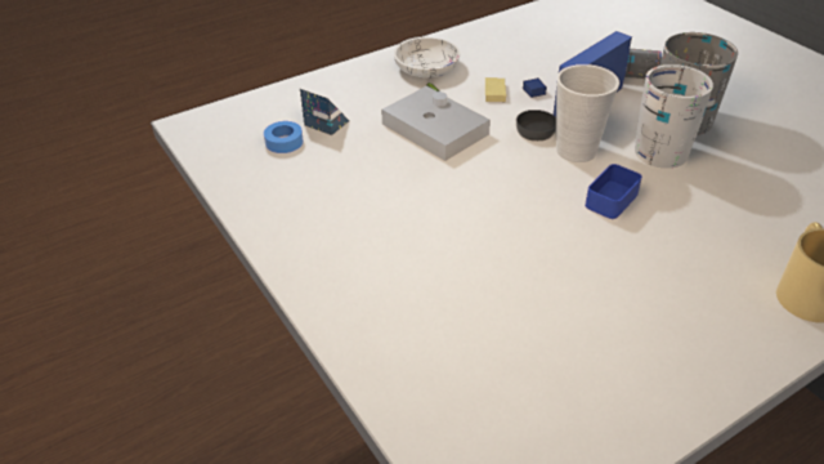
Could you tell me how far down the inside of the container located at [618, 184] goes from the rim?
3 cm

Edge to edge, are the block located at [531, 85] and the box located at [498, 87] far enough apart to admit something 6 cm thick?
nope

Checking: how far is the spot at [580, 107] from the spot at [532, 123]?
14 cm

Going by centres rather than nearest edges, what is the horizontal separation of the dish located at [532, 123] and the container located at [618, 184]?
18 cm

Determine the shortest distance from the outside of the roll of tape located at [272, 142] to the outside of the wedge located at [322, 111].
2 cm

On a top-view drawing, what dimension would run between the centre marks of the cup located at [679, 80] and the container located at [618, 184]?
14 cm

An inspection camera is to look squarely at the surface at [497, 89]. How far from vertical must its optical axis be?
2°

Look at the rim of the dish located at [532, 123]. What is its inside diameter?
6 cm

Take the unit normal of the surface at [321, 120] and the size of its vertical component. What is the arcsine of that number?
0°

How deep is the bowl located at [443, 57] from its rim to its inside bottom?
3 cm

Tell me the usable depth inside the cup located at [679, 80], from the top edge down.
11 cm

